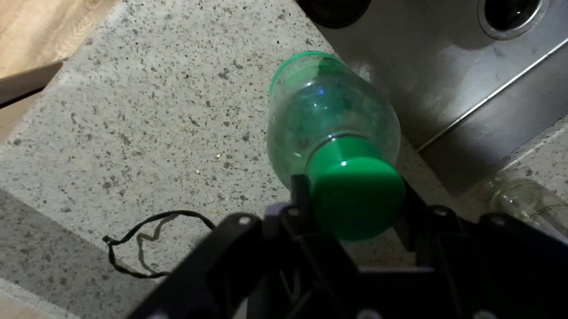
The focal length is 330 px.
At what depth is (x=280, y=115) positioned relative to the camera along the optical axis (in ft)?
0.645

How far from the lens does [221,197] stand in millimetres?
449

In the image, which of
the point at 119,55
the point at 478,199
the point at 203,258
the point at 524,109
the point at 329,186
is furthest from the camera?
the point at 524,109

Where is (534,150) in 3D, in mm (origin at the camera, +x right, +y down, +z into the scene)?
(345, -14, 454)

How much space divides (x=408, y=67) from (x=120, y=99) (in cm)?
44.2

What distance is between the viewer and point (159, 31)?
1.151 ft

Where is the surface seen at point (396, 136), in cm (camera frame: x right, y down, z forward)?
(6.5, -1.4, 19.1)

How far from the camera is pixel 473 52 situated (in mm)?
547

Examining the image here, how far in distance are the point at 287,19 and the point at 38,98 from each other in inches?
11.93

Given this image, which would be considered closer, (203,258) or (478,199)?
(203,258)

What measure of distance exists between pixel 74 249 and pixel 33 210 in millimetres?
74

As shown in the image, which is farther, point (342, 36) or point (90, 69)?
point (342, 36)

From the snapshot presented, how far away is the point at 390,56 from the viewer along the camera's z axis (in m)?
0.537

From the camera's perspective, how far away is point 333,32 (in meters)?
0.511

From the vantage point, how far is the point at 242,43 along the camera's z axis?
36.1cm

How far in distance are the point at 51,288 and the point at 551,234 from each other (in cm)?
67.7

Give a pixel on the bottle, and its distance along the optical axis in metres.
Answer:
(328, 106), 0.179 metres

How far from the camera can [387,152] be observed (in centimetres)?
18.0
